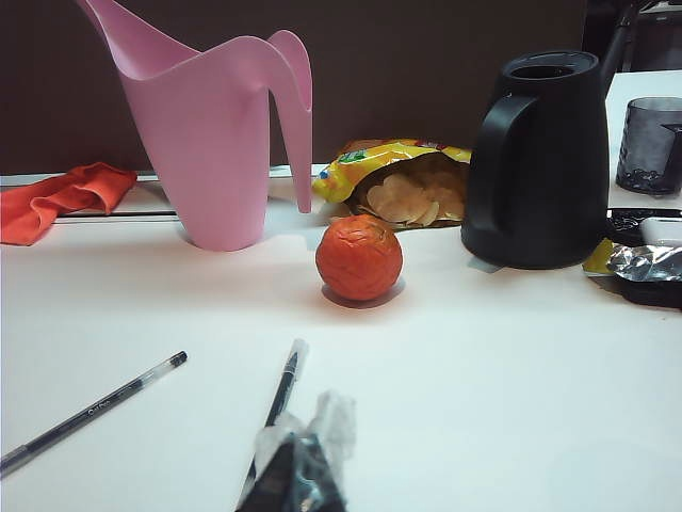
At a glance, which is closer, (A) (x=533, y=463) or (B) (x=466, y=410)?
(A) (x=533, y=463)

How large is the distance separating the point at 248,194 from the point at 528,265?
0.28 m

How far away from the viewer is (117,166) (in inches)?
29.51

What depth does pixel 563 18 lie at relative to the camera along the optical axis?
59.4 cm

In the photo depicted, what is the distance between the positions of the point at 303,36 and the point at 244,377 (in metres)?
0.47

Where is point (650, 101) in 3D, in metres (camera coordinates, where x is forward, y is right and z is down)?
(0.581, 0.362, -0.182)

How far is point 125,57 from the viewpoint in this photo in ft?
1.62

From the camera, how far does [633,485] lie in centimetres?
25.3

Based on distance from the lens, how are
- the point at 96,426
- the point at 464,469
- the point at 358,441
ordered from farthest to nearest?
the point at 96,426, the point at 358,441, the point at 464,469

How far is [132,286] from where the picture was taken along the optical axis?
0.48 meters

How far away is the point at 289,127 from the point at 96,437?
28.4 centimetres

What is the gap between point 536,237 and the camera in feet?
1.42

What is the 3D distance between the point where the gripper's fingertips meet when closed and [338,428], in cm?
21.7

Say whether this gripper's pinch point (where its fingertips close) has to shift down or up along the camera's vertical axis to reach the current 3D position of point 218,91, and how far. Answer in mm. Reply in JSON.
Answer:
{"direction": "up", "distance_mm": 180}

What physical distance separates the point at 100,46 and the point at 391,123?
1.333 ft

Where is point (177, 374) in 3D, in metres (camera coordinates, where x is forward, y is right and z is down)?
(0.356, -0.124, 0.088)

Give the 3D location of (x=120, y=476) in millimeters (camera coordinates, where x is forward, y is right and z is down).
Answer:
(282, -131, 128)

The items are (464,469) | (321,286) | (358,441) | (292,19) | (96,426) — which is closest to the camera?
(464,469)

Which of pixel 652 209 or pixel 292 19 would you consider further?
pixel 292 19

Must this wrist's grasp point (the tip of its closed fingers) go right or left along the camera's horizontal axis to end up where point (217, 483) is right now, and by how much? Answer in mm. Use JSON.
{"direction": "left", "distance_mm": 63}

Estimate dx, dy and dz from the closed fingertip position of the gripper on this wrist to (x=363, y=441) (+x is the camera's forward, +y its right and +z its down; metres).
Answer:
(0.196, 0.019, 0.075)

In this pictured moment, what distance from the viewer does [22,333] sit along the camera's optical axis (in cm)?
41.8

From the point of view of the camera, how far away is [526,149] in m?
0.41

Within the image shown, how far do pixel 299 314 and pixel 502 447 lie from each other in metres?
0.20

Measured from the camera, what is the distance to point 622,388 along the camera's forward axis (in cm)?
31.3

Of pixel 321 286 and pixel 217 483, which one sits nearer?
pixel 217 483

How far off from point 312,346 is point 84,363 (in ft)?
0.58
